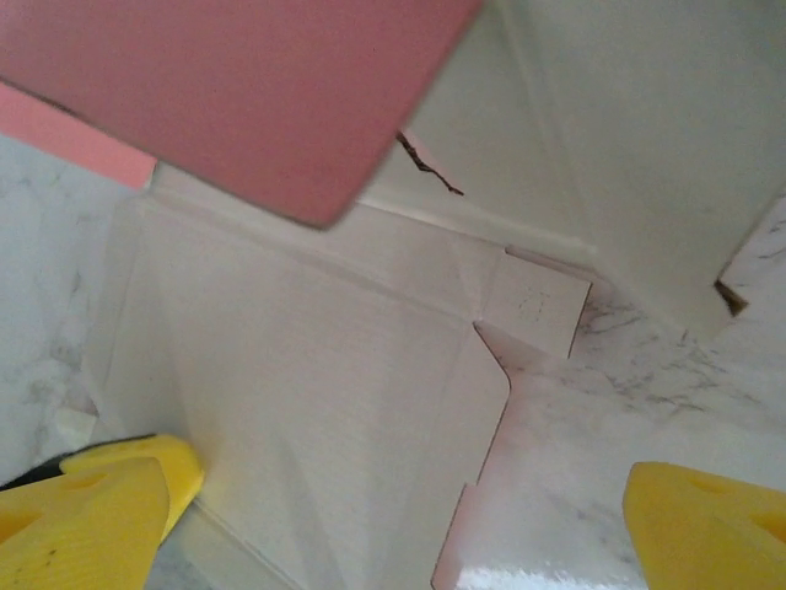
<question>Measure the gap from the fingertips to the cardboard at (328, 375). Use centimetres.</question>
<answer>10.3</answer>
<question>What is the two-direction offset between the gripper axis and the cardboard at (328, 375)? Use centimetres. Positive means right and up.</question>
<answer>[-2.7, -3.6]</answer>
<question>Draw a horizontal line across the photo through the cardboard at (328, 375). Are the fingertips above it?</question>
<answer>no</answer>
